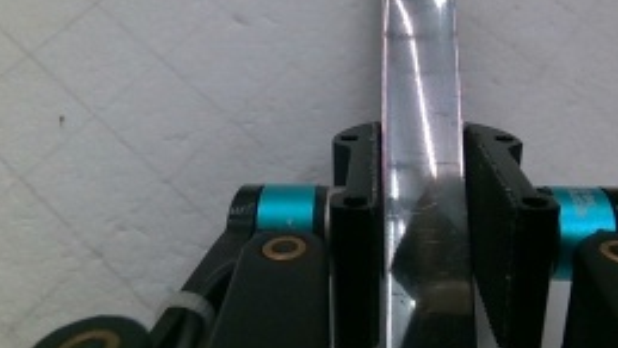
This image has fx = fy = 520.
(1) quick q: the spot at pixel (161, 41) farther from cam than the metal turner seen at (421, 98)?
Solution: yes
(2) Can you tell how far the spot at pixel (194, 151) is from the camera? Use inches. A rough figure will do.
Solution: 5 inches
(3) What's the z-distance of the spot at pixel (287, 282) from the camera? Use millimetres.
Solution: 63 millimetres
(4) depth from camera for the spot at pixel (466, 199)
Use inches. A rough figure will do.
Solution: 4 inches
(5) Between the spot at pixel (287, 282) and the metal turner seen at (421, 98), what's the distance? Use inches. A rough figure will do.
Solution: 2 inches
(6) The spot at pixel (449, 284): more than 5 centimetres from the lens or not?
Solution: yes
